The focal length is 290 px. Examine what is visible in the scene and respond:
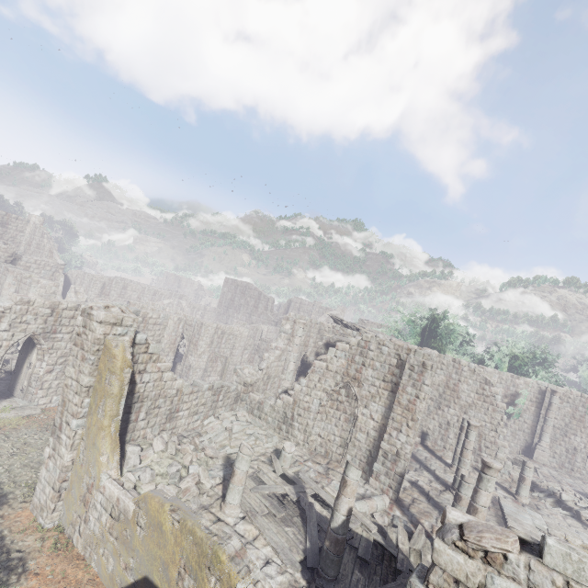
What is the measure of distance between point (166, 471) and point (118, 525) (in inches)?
93.2

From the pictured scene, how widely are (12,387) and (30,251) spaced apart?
2763 centimetres

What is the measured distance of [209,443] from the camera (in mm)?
14125

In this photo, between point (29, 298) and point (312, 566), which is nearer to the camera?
point (312, 566)

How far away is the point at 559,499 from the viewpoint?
17875 millimetres

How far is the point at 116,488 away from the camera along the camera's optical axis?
8.84m

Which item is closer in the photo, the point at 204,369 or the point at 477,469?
the point at 477,469

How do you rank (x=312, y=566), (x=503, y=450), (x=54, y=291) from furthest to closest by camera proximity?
(x=54, y=291) > (x=503, y=450) > (x=312, y=566)

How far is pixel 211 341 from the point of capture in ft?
91.3

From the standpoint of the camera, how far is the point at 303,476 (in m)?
13.0

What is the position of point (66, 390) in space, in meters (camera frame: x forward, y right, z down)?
(10.30, -7.97, 3.37)

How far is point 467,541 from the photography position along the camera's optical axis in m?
4.88

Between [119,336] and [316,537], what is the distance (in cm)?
955

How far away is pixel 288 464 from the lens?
531 inches

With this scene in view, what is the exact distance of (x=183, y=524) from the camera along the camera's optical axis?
7.40 m

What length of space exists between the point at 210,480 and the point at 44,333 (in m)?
13.0

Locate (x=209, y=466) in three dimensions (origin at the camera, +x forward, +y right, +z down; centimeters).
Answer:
(1240, -358, 726)

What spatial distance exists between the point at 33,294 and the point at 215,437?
21.0 m

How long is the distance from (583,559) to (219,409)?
15.5 m

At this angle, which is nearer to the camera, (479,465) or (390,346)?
(390,346)

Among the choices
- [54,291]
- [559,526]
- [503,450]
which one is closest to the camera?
[559,526]

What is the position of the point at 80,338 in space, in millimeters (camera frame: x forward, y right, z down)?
(10352, -7521, 1569)

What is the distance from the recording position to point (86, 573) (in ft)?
27.9
